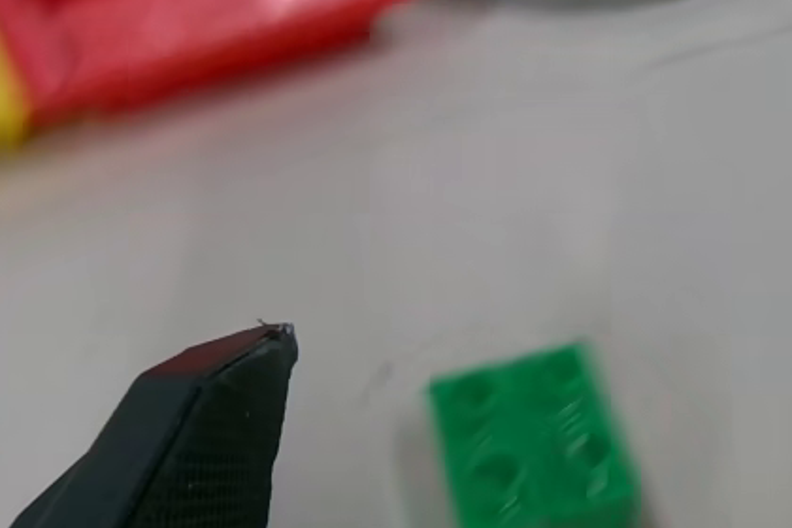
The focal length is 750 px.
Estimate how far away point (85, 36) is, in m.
0.24
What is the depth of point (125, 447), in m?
0.07
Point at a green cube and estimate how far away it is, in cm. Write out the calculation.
Position in the image: (532, 462)
Endpoints: (448, 493), (627, 450)
Span in the image = √((627 − 448)² + (493 − 450)²) = 184 px
Actual span ≈ 3.5 cm
Depth = focal length × actual span / span in the image = 750 × 3.5 / 184 = 14.3 cm
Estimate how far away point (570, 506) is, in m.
0.13
